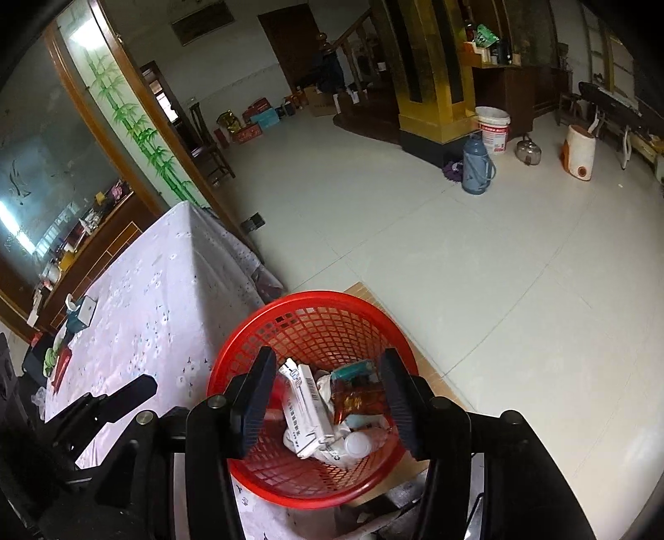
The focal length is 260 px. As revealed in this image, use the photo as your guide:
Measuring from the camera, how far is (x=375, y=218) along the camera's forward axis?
147.3cm

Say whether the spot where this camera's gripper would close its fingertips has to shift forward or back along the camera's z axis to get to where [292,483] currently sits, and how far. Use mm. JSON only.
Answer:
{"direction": "forward", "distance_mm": 54}

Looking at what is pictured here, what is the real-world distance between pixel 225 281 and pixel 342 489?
470 mm

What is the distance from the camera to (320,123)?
281.6cm

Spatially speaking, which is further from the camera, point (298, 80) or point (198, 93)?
point (298, 80)

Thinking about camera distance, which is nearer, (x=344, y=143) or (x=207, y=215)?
(x=207, y=215)

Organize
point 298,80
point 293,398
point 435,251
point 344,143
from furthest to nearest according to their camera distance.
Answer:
point 298,80
point 344,143
point 435,251
point 293,398

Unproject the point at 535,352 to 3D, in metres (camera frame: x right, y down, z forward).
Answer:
(0.860, 0.273, 0.768)

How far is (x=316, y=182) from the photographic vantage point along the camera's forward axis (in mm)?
1913

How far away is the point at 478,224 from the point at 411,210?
1.343 feet

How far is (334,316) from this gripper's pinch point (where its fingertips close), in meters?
0.14

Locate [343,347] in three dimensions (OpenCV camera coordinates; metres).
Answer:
(0.020, 0.075, 0.313)

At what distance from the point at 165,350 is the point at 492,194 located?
5.769ft

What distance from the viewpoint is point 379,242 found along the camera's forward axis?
1354 millimetres

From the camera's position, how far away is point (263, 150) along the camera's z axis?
2.84 metres

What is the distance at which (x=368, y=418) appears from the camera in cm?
23.9

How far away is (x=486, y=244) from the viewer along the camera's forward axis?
3.698 feet

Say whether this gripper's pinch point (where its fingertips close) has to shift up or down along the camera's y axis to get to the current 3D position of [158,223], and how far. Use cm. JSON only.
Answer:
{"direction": "up", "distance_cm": 23.2}

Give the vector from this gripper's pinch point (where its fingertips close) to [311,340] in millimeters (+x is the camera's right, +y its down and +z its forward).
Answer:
(-20, 29, 178)

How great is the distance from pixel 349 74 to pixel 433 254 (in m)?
2.56

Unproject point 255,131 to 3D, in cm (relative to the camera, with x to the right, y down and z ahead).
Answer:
(-114.3, -246.0, 337.5)

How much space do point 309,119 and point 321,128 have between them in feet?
2.24

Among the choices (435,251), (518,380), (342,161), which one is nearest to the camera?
(518,380)

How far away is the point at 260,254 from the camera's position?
160.6 centimetres

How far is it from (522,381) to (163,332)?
1144mm

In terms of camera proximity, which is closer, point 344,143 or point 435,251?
point 435,251

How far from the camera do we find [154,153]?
2.971 ft
